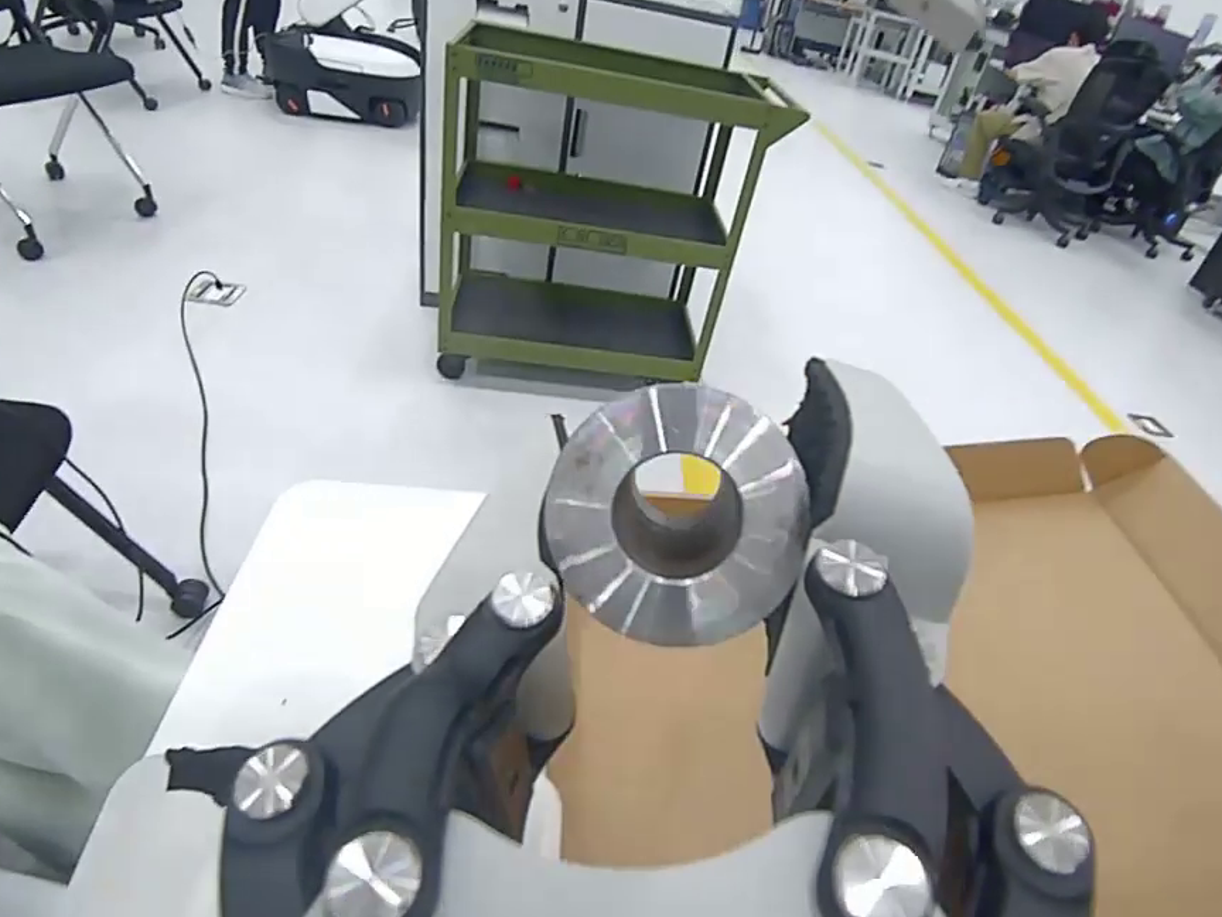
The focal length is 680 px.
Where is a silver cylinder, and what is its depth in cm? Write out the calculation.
Pixel: (658, 575)
Edges: (675, 384), (675, 646)
Size in the image = 646 − 384 = 262 px
True size ≈ 3.9 cm
Distance = focal length × true size / size in the image = 680 × 3.9 / 262 = 10.1 cm
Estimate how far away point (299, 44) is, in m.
2.833
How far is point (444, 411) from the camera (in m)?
1.619
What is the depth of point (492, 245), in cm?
180.8
